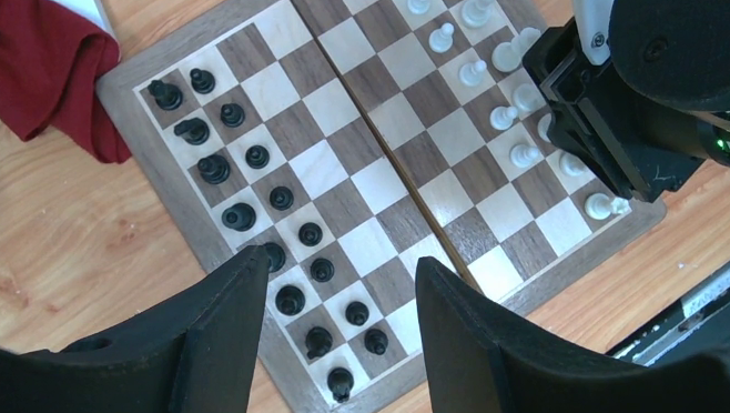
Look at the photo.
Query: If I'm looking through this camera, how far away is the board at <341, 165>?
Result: 32.1 cm
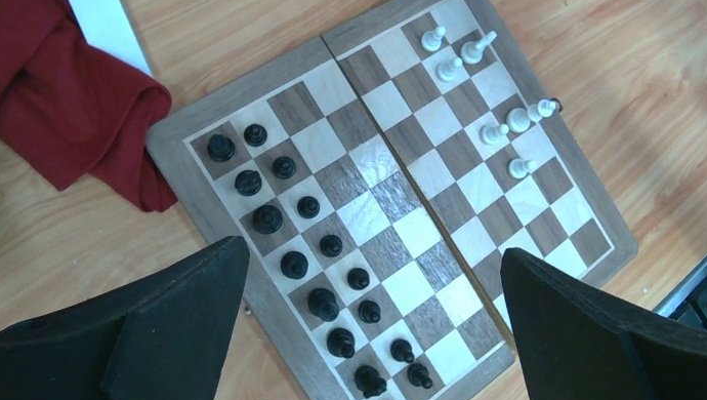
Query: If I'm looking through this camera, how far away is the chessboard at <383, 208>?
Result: 32.4 cm
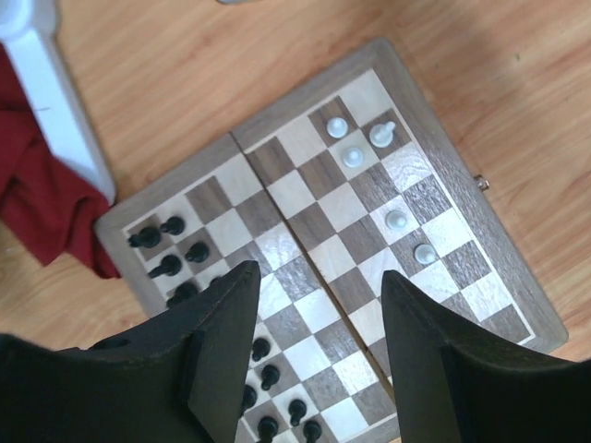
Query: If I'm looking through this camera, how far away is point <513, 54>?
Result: 31.9 cm
